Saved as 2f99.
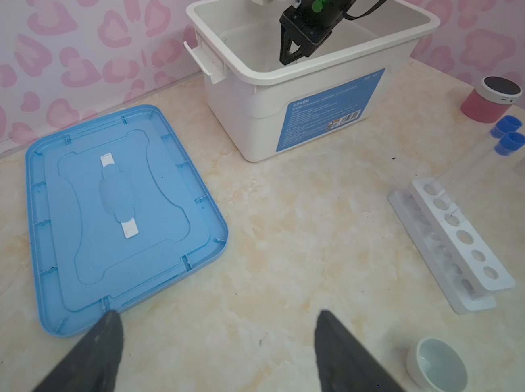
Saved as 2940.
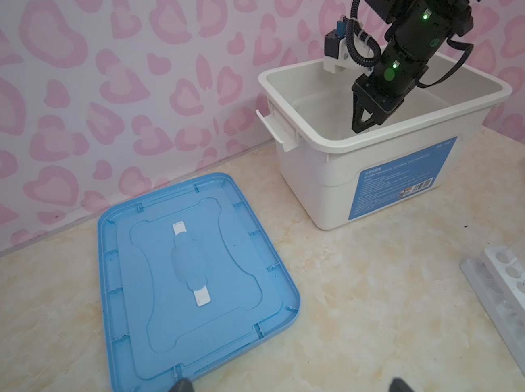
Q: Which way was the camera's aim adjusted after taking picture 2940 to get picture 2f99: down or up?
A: down
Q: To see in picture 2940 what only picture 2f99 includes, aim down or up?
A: down
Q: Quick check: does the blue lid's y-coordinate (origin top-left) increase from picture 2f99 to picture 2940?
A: yes
